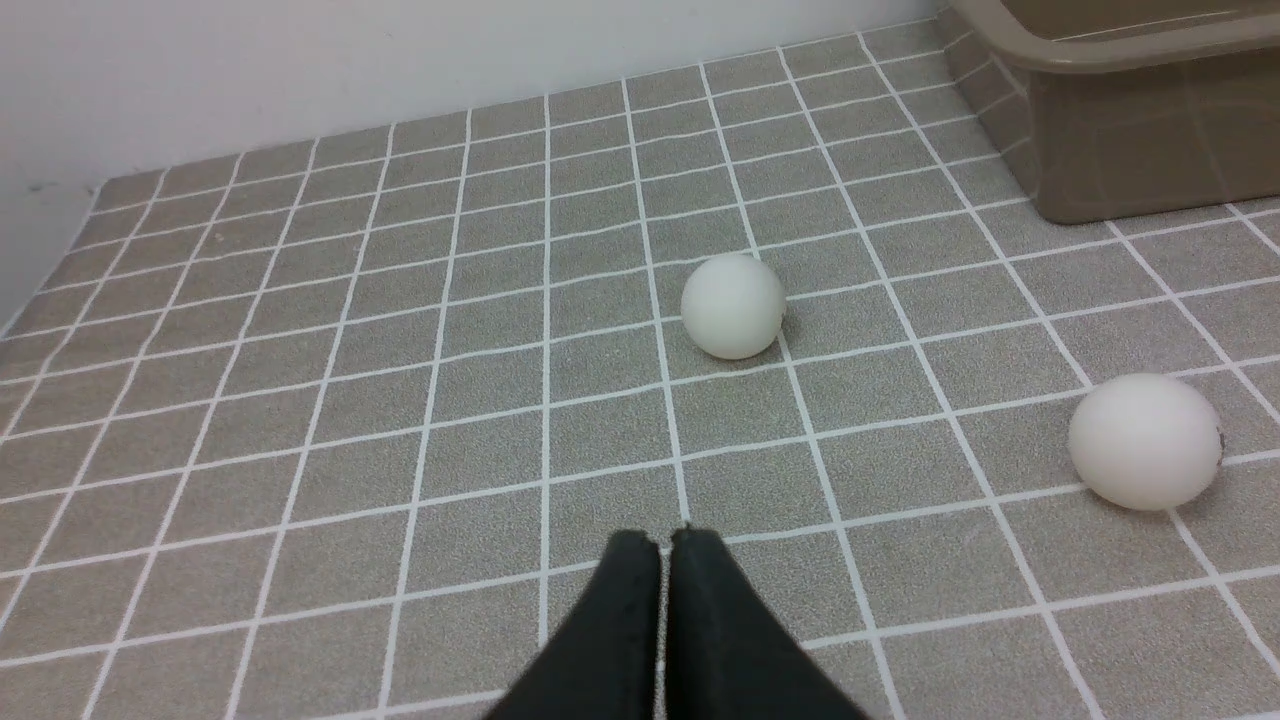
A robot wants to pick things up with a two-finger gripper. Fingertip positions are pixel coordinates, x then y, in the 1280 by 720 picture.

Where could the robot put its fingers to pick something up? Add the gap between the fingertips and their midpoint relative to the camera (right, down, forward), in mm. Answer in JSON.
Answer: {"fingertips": [[668, 341], [803, 315]], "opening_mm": 54, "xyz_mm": [36, -17, 354]}

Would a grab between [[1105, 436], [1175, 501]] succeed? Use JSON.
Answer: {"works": false, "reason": "too_narrow"}

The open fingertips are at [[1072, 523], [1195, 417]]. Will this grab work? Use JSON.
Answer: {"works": true}

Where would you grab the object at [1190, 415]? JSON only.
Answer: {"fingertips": [[1026, 438], [1251, 501]]}

